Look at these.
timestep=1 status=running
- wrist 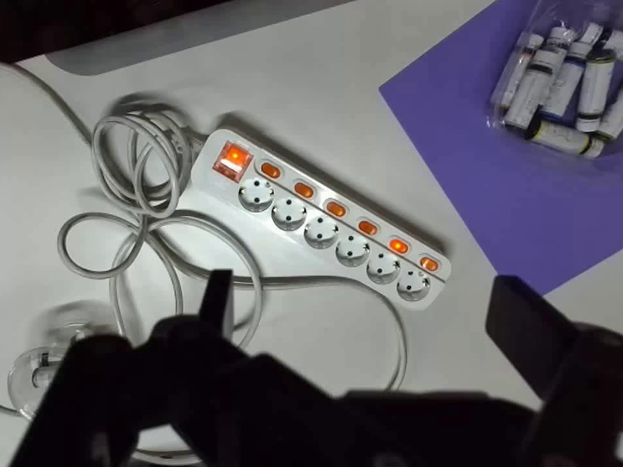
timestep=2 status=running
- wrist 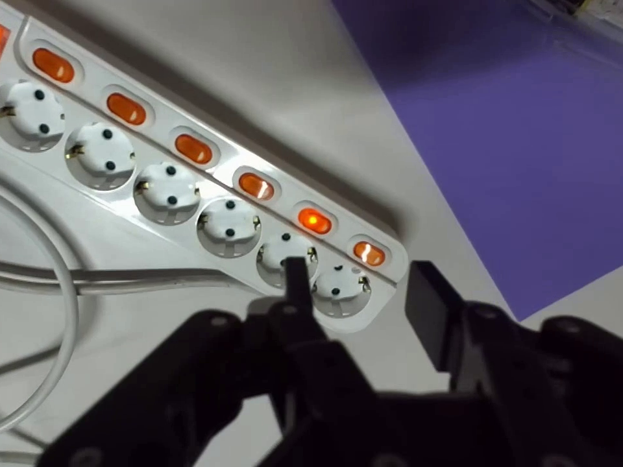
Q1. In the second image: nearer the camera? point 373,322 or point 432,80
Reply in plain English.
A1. Point 373,322 and point 432,80 differ in depth, and the closer of them is point 432,80.

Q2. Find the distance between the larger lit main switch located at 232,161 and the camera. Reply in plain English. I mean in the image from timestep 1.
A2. From where the picture was taken, the larger lit main switch located at 232,161 is about 50.7 cm away.

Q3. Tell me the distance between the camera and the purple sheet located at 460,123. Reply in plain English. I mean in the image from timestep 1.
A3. The purple sheet located at 460,123 appears at a camera distance of 54.6 cm.

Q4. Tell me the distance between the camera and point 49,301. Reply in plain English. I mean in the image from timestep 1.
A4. The distance from the camera to point 49,301 is 58.0 cm.

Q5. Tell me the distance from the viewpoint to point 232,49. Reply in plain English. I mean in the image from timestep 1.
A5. The distance from the camera to point 232,49 comes out to 50.8 cm.

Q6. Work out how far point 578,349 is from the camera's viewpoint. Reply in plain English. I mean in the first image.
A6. The camera is separated from point 578,349 by 11.6 cm.

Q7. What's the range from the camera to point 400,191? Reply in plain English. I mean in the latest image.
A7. The depth of point 400,191 is 33.0 cm.

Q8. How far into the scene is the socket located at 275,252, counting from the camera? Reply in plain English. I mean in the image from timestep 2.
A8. The socket located at 275,252 is at a depth of 31.2 cm.

